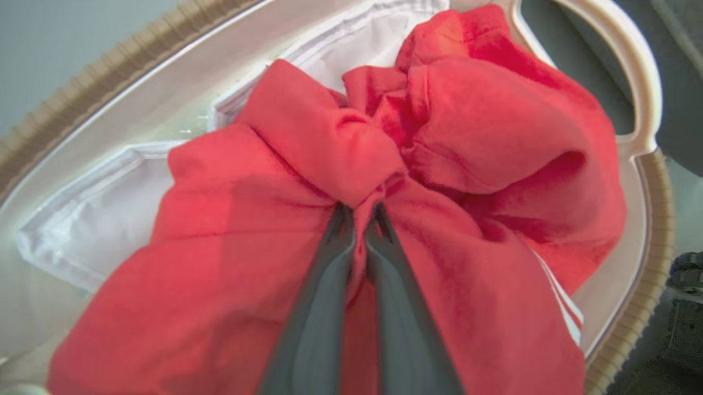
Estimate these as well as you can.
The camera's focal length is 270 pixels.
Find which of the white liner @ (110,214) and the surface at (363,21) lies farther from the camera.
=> the surface at (363,21)
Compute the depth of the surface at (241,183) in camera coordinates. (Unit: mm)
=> 98 mm
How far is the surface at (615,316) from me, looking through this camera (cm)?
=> 12.8 cm
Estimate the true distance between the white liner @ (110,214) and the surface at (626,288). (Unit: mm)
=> 260 mm
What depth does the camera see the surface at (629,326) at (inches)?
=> 4.8 in
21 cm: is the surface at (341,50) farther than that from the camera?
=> no
